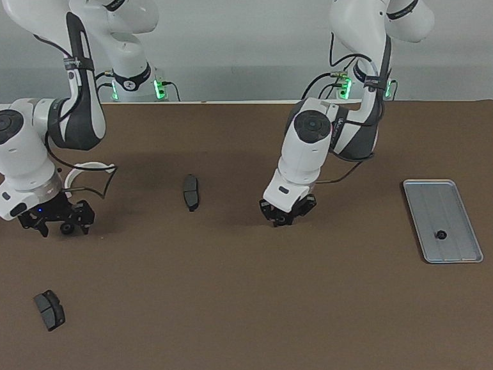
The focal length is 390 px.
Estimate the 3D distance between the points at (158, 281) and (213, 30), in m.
1.23
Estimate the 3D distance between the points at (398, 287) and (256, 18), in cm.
127.4
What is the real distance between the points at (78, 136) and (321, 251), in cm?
59.4
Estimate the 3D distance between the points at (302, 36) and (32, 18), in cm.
128.8
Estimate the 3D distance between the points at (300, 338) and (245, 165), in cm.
47.8
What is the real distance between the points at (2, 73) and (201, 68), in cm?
93.7
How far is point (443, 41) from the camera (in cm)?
184.7
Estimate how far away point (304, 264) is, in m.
0.93
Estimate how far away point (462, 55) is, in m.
1.92
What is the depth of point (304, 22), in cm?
173.0
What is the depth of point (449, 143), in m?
1.15
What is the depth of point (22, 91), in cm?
195.7
